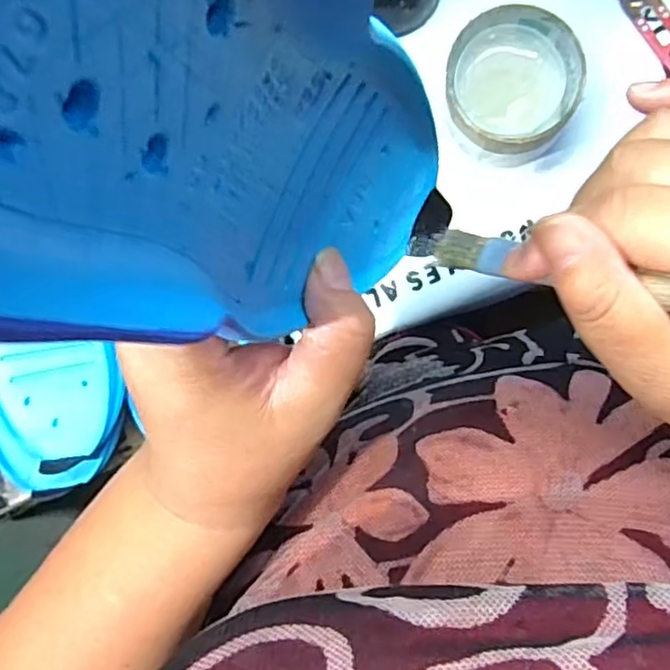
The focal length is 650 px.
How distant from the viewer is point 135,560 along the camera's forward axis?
0.24 meters

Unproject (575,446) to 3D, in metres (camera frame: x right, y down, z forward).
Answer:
(0.101, 0.046, 0.263)

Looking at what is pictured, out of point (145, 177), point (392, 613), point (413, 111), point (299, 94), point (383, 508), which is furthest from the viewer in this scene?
point (383, 508)

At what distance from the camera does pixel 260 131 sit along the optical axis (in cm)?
13.9

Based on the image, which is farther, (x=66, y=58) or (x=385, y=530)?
(x=385, y=530)

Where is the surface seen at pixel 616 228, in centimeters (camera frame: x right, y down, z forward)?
(8.0, -3.0, 17.5)

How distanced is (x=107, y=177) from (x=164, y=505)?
17.4cm

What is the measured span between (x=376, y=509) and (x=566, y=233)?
149mm

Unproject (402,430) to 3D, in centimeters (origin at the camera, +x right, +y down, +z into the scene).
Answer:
(3.3, 4.3, 29.9)

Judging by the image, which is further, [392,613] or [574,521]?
[574,521]

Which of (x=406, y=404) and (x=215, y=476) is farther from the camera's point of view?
(x=406, y=404)

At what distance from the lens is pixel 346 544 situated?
26.7 cm

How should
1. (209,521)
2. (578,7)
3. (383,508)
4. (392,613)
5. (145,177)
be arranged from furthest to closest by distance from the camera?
(578,7)
(383,508)
(209,521)
(392,613)
(145,177)

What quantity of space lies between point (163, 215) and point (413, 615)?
13.2 cm

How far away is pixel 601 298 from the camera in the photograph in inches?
6.74

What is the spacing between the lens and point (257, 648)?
0.606 feet

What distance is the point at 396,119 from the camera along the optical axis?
0.693 ft

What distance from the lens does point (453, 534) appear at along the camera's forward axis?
249mm

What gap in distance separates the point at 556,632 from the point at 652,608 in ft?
0.10

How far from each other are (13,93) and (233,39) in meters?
0.04

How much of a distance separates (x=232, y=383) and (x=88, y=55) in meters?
0.14

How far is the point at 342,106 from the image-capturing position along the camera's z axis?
180 millimetres

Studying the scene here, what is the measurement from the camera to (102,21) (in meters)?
0.08
